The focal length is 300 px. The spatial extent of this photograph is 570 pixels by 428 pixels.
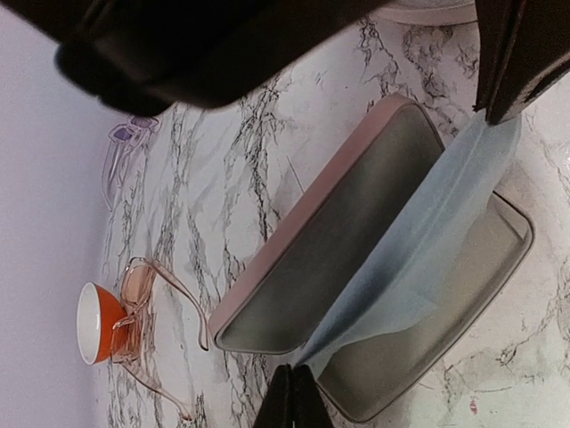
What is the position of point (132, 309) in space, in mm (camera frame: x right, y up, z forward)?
(-222, -125, 369)

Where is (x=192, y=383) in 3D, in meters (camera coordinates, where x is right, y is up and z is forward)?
(-0.100, -0.168, 0.267)

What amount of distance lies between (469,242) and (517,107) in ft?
0.32

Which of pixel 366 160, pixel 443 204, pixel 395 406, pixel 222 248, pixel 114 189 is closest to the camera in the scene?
pixel 443 204

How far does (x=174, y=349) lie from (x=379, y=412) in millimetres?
230

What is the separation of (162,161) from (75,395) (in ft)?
1.54

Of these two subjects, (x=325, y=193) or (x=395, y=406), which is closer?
(x=325, y=193)

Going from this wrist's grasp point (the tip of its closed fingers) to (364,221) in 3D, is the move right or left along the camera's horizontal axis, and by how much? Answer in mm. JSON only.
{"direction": "right", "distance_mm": 37}

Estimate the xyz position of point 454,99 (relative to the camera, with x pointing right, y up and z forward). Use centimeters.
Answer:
(11.6, 8.5, 18.1)

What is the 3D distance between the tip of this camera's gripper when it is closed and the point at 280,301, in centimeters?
6.4

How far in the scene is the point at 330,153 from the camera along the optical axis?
23.4 centimetres

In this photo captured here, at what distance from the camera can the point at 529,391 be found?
11.3 cm

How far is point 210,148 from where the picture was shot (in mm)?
337

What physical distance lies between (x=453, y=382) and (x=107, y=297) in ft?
1.31

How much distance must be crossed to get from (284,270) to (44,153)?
0.54 m

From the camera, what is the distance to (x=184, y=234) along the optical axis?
1.070 ft

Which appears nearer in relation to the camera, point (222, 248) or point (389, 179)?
point (389, 179)

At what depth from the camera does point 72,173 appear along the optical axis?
461mm

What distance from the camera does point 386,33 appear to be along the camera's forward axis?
0.23 m

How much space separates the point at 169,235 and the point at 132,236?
115mm

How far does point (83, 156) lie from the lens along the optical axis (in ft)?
1.57

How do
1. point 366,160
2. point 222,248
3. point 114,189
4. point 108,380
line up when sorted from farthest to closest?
point 114,189 → point 108,380 → point 222,248 → point 366,160

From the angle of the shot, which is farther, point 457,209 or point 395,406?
point 395,406

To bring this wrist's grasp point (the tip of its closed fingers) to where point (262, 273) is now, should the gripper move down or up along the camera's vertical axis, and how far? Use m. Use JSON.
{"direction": "up", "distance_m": 0.028}

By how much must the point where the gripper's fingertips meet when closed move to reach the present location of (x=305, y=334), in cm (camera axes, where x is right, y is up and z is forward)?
(0.8, -2.1, 9.3)

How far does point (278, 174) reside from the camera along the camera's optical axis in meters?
0.26

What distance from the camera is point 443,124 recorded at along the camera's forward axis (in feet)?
0.60
